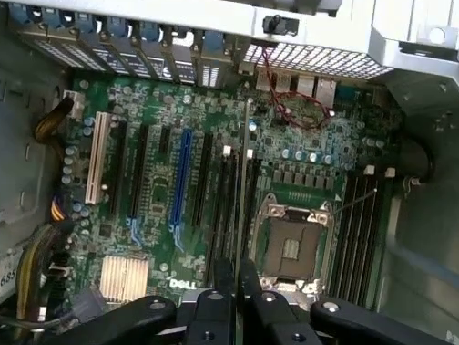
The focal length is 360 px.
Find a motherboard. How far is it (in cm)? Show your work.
Pixel: (159, 196)
Endpoints: (60, 188), (344, 194)
Apparent span = √((344 − 60)² + (194 − 188)²) = 284 px
True span ≈ 27.8 cm
Distance = focal length × true span / apparent span = 360 × 27.8 / 284 = 35.2 cm
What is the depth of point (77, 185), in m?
0.348
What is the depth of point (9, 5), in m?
0.216
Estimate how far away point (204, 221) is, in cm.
35.0
